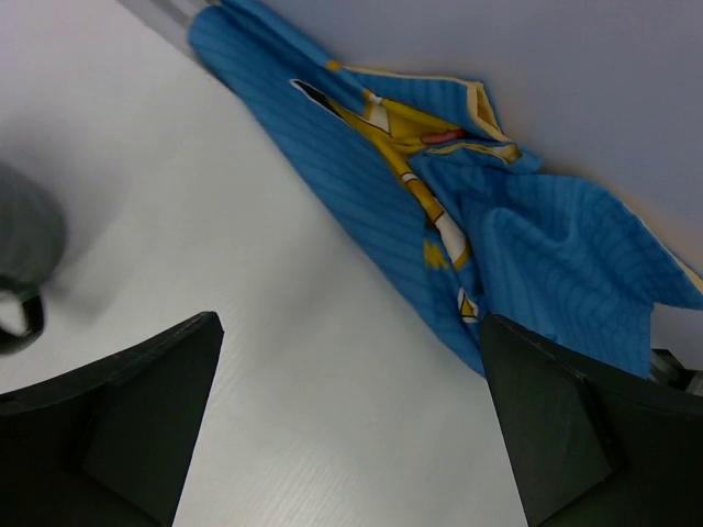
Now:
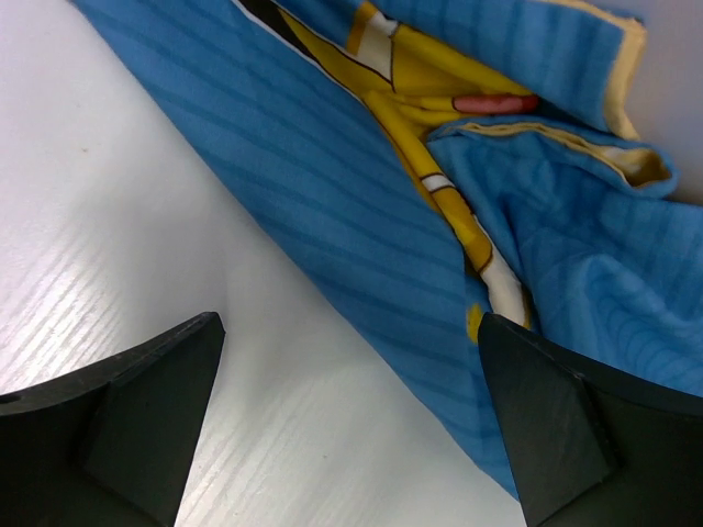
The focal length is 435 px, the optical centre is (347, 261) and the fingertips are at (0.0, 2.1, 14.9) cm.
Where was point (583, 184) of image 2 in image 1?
[496, 175]
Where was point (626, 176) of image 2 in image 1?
[508, 162]
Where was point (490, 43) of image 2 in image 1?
[420, 100]
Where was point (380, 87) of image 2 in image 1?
[382, 136]
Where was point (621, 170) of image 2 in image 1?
[504, 159]
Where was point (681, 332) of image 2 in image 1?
[558, 251]
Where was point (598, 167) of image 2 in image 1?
[493, 159]
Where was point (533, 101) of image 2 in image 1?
[460, 132]
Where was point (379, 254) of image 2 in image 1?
[378, 221]
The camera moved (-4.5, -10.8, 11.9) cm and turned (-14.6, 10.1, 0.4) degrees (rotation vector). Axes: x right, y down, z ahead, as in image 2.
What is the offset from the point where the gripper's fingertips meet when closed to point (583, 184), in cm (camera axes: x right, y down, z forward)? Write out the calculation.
Same point in image 1: (496, 175)
Lens distortion: small
With the camera's turn undone = (496, 175) rotated by (14.6, -10.1, -0.4) degrees = (422, 57)
Parallax in x = 422 - 583 = -161 px
Pixels from centre = 422 - 347 = 75 px
Depth = (focal length * move right - pixels from centre * move ahead) / parallax = (435 * (-4.5) - 75 * 11.9) / (-161) = (-1957.5 - 892.5) / (-161) = -2850 / (-161) = 17.7 cm
Right of the camera = (x - centre x) * depth / focal length = (583 - 347) * 17.7 / 435 = 9.6 cm
Down from the camera = (y - centre y) * depth / focal length = (184 - 261) * 17.7 / 435 = -3.1 cm
From the fingertips = (right, down, depth) - fingertips = (9.6, -3.1, 17.7) - (0.0, 2.1, 14.9) = (9.6, -5.2, 2.8) cm
Would closing now pinch that exact spot? no
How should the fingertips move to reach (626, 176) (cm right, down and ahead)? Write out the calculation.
Same point in image 1: (508, 162)
Lens distortion: small
With the camera's turn undone = (508, 162) rotated by (14.6, -10.1, -0.4) degrees = (435, 43)
Parallax in x = 435 - 626 = -191 px
Pixels from centre = 435 - 347 = 88 px
Depth = (focal length * move right - pixels from centre * move ahead) / parallax = (435 * (-4.5) - 88 * 11.9) / (-191) = (-1957.5 - 1047.2) / (-191) = -3004.7 / (-191) = 15.7 cm
Right of the camera: about 10.2 cm
Down from the camera: about -3.2 cm
From the fingertips = (right, down, depth) - fingertips = (10.2, -3.2, 15.7) - (0.0, 2.1, 14.9) = (10.2, -5.3, 0.8) cm
Would closing now pinch that exact spot? no
